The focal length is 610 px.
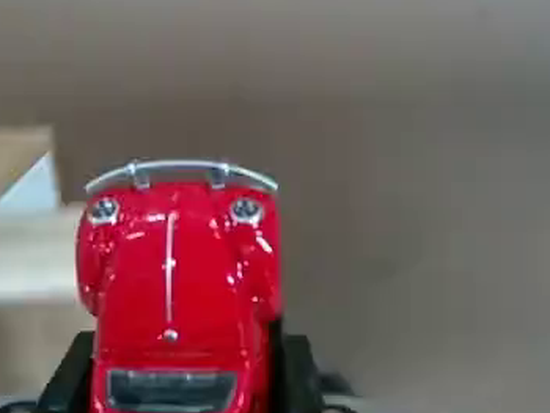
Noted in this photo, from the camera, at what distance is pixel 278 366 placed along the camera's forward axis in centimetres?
13.7

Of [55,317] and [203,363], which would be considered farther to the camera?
[55,317]

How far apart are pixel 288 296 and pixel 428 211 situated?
0.107 metres

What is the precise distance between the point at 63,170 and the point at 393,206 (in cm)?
21.2

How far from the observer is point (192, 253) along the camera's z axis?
130mm

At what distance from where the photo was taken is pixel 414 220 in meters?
0.402

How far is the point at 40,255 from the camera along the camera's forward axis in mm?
226

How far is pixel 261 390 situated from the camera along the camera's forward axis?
128 mm

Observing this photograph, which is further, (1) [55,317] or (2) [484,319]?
(2) [484,319]

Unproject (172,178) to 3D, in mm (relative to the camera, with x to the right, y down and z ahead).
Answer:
(-25, -7, 147)

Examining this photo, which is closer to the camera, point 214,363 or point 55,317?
point 214,363

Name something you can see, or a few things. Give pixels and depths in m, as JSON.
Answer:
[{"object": "car", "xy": [175, 332], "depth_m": 0.125}]

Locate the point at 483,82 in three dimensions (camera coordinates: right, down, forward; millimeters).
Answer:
(124, -75, 370)

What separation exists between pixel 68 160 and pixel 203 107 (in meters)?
0.093

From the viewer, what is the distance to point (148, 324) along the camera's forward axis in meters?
0.125

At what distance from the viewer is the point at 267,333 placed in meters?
0.138

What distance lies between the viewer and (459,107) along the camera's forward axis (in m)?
0.376

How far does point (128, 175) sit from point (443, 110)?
0.900ft
